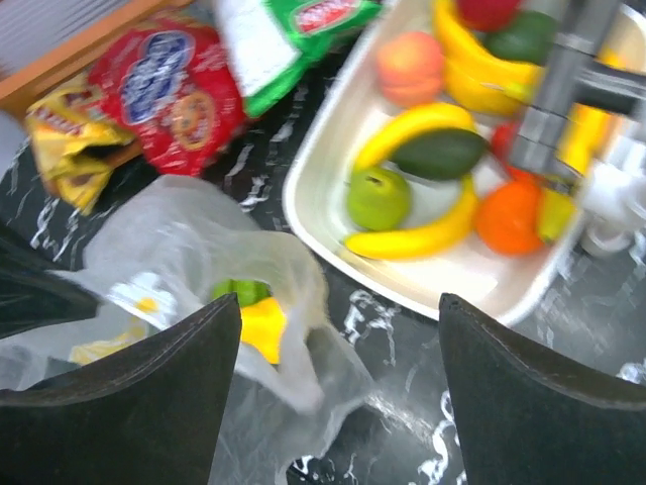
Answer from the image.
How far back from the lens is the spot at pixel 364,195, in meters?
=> 0.441
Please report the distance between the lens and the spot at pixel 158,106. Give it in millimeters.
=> 520
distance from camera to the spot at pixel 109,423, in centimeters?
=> 6.8
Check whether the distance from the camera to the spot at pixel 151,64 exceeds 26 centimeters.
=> yes
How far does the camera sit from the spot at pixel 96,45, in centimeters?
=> 46.8
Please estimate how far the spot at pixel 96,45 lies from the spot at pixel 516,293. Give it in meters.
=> 0.499
